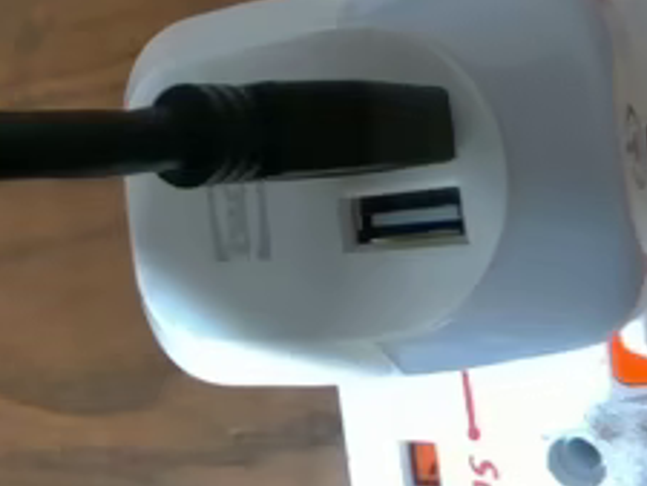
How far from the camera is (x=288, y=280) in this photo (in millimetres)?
114

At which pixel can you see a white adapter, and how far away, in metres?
[360, 234], 0.111 metres

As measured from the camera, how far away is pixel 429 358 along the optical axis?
0.112 metres

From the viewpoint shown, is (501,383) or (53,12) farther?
(53,12)

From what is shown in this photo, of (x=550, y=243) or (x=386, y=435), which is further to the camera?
(x=386, y=435)

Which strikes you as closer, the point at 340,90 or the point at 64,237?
the point at 340,90

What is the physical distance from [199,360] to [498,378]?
44mm

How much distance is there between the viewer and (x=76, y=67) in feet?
0.659

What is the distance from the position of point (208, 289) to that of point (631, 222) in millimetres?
51

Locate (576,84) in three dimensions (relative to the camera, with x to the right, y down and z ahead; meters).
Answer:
(0.027, -0.017, 0.103)

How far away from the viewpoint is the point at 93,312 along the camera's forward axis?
0.207 metres

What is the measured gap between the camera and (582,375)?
0.136m

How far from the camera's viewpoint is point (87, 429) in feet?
0.696

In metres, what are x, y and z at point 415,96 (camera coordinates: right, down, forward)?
(0.009, -0.015, 0.094)

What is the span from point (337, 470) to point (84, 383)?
2.52 inches

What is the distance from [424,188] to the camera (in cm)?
10.6

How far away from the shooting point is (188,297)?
12.2 centimetres
